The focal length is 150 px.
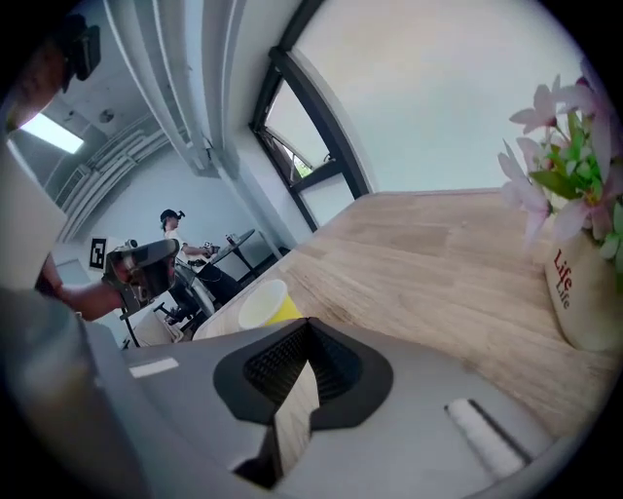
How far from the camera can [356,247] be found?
1.004 feet

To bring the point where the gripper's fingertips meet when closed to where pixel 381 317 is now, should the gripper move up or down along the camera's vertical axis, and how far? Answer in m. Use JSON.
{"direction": "down", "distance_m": 0.030}

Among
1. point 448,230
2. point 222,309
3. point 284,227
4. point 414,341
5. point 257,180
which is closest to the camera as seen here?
point 414,341

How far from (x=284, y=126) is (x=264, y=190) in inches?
26.60

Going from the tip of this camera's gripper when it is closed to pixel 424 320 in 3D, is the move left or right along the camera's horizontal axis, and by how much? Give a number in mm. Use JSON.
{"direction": "right", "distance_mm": 127}

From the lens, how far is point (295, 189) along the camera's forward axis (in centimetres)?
157.2

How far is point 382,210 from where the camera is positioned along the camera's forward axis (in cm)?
38.7

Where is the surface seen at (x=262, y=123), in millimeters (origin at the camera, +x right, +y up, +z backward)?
(-479, 1222, -1165)

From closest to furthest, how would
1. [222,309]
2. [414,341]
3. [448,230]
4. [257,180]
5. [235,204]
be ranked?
[414,341] < [448,230] < [222,309] < [257,180] < [235,204]

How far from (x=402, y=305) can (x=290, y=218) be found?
62.97 inches

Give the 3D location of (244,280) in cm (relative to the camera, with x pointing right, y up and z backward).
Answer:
(-119.6, -59.1, -251.0)

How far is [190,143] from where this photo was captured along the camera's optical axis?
1.290 meters

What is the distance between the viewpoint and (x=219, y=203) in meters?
2.136

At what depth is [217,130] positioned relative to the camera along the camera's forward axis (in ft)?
4.189

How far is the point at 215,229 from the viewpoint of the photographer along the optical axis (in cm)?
217.0

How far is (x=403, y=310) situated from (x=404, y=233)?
0.164 meters

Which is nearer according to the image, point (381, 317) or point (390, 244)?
point (381, 317)

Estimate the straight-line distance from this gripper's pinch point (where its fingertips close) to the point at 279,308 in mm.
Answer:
52

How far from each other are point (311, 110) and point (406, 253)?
937mm

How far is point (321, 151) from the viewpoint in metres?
1.217

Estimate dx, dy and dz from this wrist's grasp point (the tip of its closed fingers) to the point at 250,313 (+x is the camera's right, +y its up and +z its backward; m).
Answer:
(-0.071, -0.032, -0.067)

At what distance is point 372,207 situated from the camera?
439mm

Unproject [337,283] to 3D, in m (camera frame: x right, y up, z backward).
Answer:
(0.045, -0.061, -0.248)

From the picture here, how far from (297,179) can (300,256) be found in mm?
1409

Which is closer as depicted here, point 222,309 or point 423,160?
point 222,309

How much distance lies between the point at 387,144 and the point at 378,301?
811 millimetres

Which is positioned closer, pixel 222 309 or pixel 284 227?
pixel 222 309
